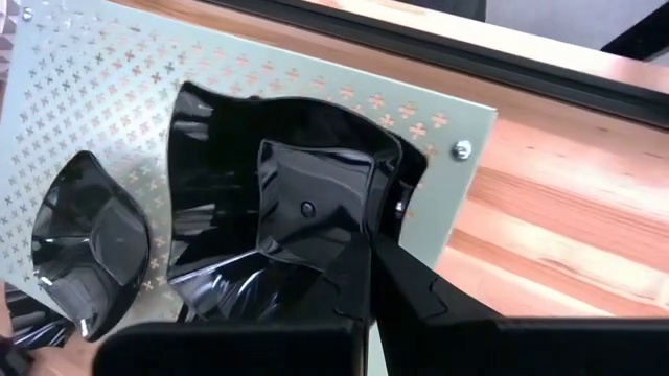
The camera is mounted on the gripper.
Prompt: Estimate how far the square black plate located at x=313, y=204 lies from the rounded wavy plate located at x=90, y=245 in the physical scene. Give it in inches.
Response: 6.1 inches.

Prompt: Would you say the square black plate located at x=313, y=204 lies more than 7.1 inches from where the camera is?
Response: No.

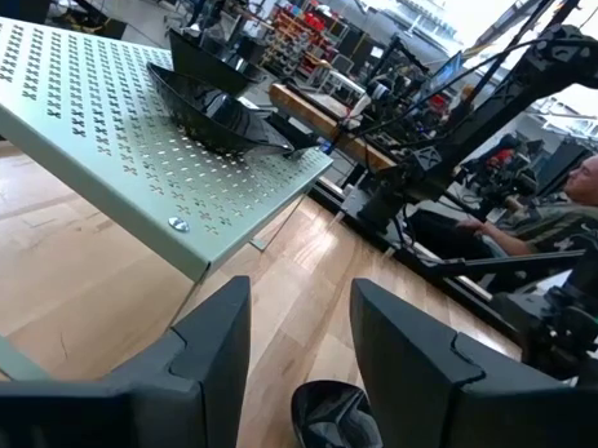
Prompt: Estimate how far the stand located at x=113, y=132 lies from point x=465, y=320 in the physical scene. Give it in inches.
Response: 28.9 inches.

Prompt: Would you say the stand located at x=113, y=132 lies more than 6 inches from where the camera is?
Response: Yes.

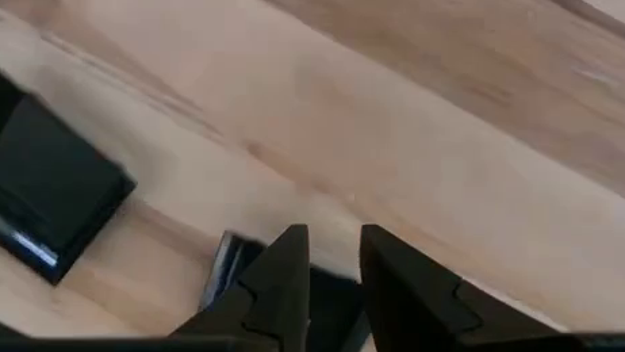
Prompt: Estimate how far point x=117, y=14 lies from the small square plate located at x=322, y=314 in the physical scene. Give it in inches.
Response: 5.2 inches.

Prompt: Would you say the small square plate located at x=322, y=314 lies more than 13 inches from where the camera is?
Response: No.

